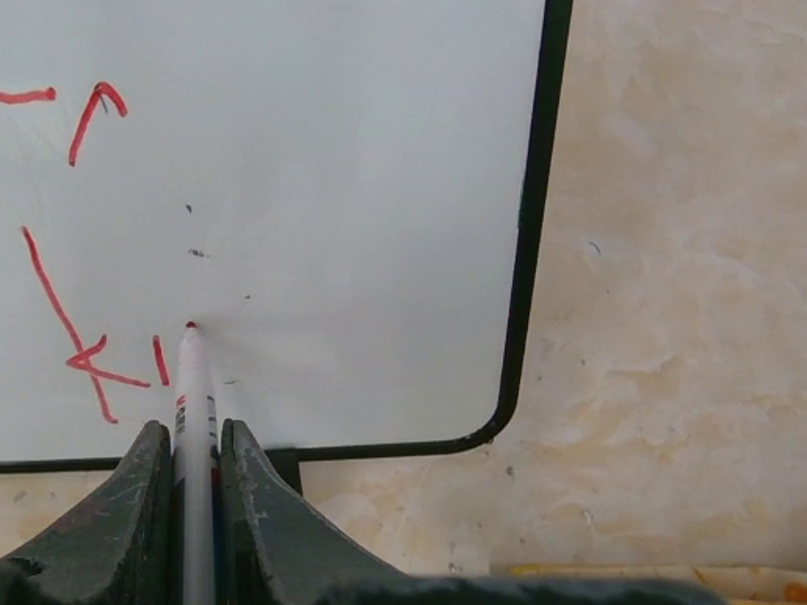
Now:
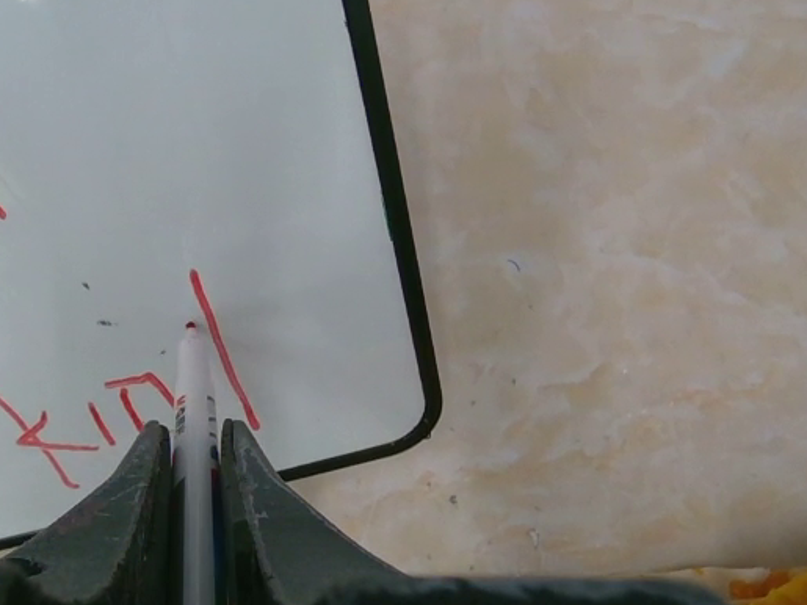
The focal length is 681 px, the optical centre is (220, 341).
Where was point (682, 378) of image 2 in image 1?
[752, 381]
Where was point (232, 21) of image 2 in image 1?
out of view
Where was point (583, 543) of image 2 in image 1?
[637, 530]
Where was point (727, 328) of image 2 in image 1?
[802, 338]
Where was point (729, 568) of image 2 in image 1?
[787, 570]
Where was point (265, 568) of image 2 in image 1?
on the gripper
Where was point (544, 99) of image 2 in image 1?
[640, 90]
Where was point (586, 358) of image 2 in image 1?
[657, 348]
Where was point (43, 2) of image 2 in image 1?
out of view
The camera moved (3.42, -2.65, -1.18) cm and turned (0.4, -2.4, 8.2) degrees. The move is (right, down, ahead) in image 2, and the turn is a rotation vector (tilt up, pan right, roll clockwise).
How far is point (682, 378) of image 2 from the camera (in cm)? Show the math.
Match in image 1: (752, 381)
Lens distortion: too large to triangulate
Depth ≈ 25.2 cm
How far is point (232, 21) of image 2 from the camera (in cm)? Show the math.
Match in image 1: out of view, so can't triangulate
Depth ≈ 15.8 cm
